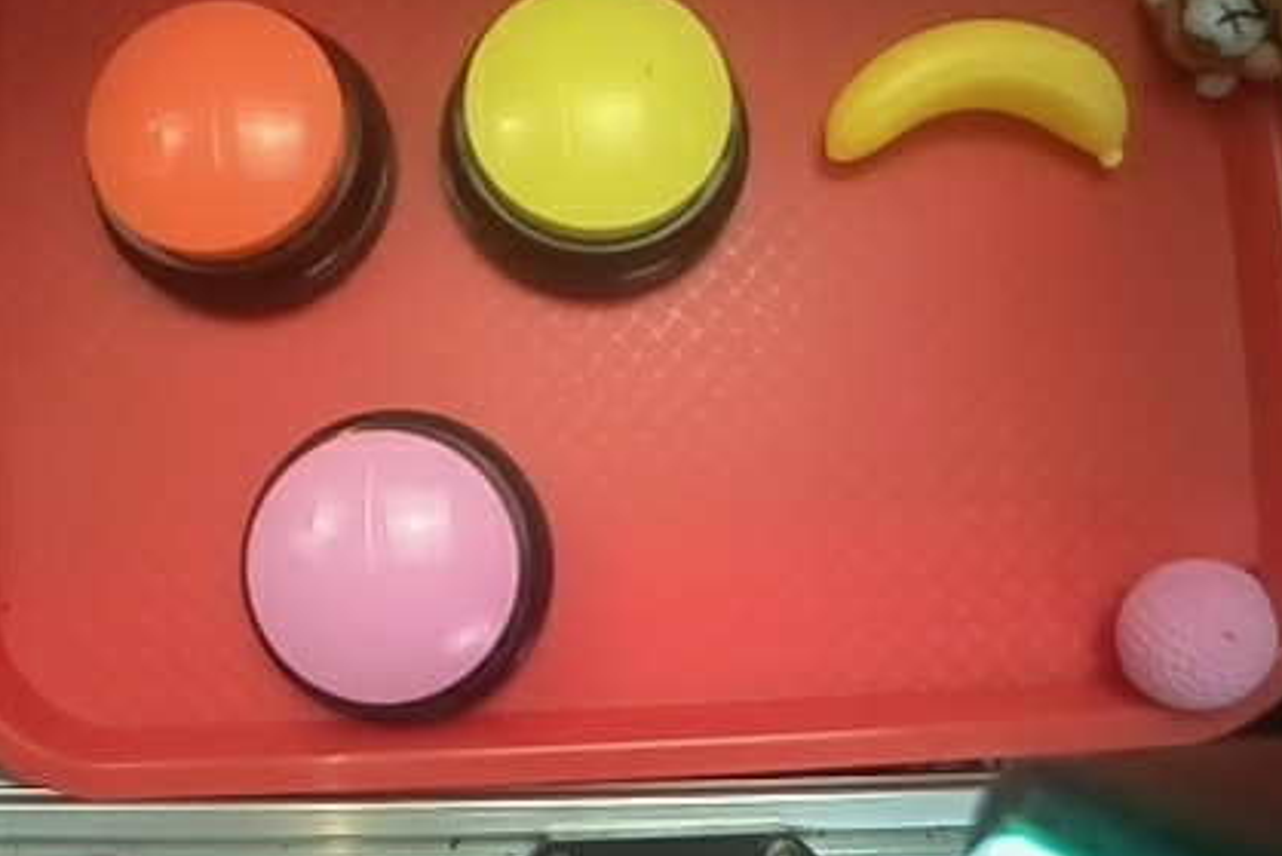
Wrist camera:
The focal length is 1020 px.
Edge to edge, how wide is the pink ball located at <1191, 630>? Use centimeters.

It measures about 4.2 centimeters.

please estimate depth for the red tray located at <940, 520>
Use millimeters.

Its depth is about 296 millimeters.

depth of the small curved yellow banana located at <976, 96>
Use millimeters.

Its depth is about 281 millimeters.

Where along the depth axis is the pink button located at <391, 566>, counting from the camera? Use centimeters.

Roughly 26.3 centimeters from the viewpoint.

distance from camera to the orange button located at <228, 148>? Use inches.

Its depth is about 10.4 inches.

